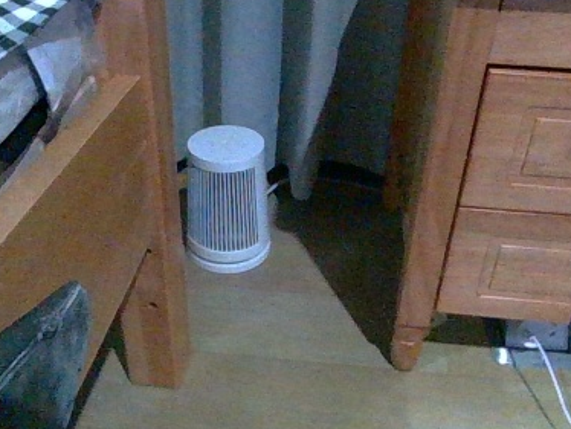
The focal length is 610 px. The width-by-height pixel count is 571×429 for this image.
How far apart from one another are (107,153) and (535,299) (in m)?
0.464

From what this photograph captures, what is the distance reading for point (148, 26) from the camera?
1.528 feet

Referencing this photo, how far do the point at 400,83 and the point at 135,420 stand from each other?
0.573 meters

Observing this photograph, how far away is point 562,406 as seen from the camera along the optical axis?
2.393 feet

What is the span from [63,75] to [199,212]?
48.8cm

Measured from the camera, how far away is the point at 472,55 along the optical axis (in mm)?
516

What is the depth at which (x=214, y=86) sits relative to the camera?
92.3cm

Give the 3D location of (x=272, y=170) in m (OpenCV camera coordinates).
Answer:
(-0.022, -0.076, 1.031)

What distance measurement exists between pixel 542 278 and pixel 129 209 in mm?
419

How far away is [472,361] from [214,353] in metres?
0.326

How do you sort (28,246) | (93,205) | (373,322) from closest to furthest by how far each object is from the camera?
(28,246) < (93,205) < (373,322)

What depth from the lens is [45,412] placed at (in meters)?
0.089

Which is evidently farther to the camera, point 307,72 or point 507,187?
point 307,72

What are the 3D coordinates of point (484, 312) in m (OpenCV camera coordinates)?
(0.215, 0.105, 0.668)

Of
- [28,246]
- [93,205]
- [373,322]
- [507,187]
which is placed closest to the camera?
[28,246]

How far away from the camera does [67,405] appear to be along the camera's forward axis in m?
0.097

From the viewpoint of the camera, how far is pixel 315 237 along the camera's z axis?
98.8 centimetres

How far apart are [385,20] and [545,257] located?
0.432 metres

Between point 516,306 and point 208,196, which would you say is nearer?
point 516,306

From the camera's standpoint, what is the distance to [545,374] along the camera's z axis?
0.768 metres

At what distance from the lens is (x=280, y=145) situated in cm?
100.1

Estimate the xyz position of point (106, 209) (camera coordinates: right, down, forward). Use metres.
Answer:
(-0.132, -0.004, 0.446)

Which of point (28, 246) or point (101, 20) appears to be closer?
point (28, 246)
